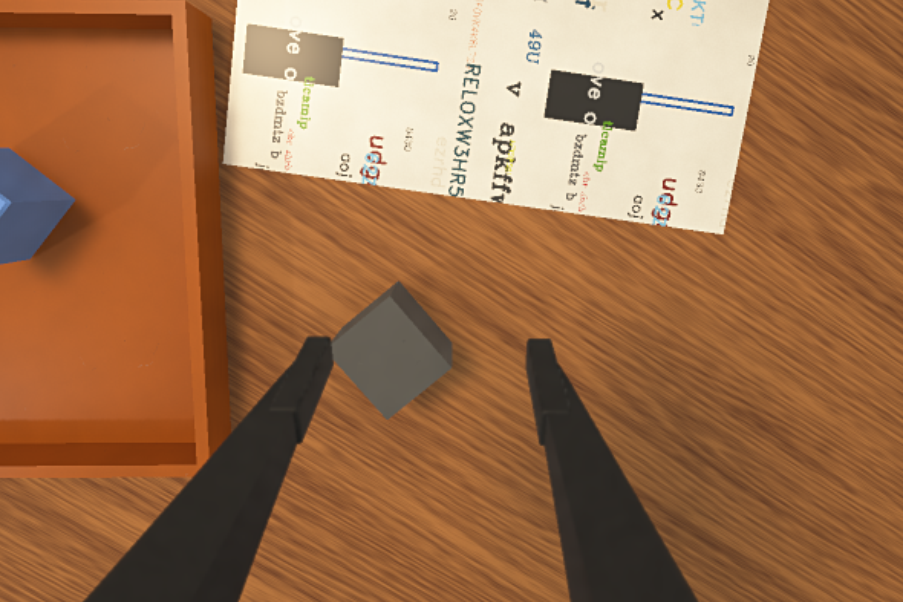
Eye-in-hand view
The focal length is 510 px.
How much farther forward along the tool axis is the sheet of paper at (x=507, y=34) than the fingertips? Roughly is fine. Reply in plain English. 19 cm.
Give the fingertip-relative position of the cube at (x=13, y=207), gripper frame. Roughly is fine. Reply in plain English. About 21 cm left, 1 cm up and 11 cm forward.
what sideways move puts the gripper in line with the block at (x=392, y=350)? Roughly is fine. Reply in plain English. About 3 cm left.
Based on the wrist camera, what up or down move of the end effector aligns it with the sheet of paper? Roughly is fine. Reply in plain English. Looks like 9 cm up.
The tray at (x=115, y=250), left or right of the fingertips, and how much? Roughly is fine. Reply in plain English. 19 cm left, roughly.
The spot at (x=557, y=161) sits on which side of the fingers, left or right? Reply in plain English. Should be right.
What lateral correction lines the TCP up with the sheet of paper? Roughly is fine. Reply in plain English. That's 3 cm right.
